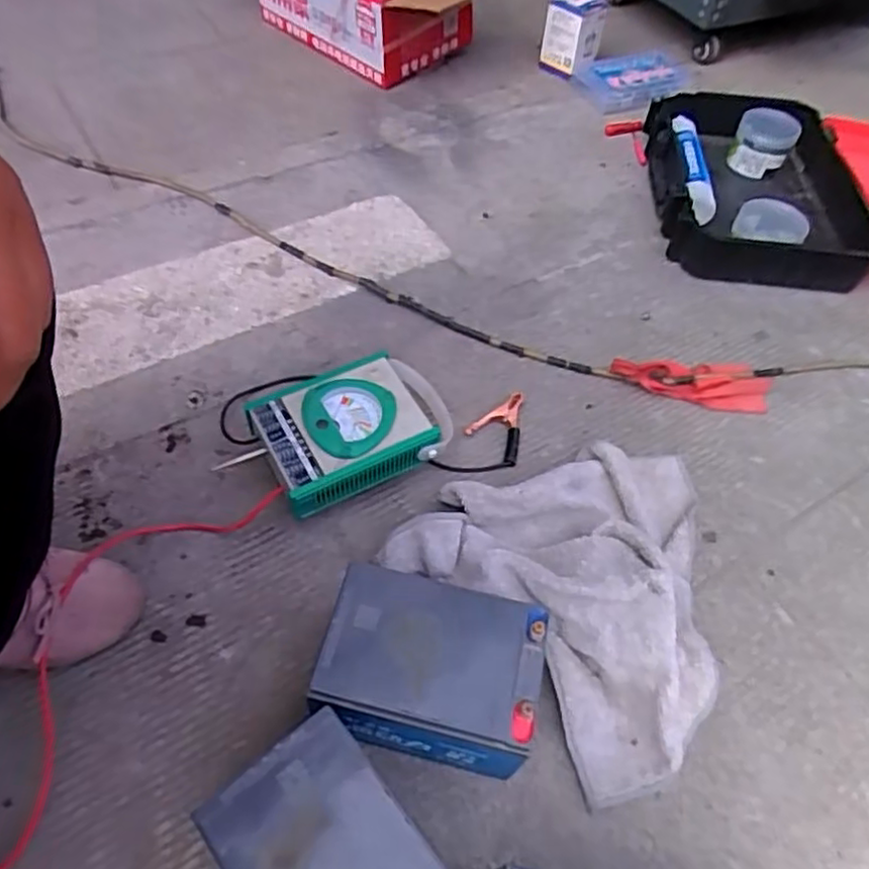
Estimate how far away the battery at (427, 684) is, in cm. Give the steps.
Endpoints: (322, 642), (539, 698)
True span: about 16.2 cm
Apparent span = sqrt((539 - 322)^2 + (698 - 642)^2) = 224 px
Focal length: about 680 px
Distance from the camera = focal length * true span / apparent span = 680 * 16.2 / 224 = 49.2 cm
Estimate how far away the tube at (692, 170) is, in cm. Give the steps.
Endpoints: (681, 115), (707, 224)
True span: about 15.4 cm
Apparent span = sqrt((707 - 681)^2 + (224 - 115)^2) = 112 px
Distance from the camera = focal length * true span / apparent span = 680 * 15.4 / 112 = 93.5 cm
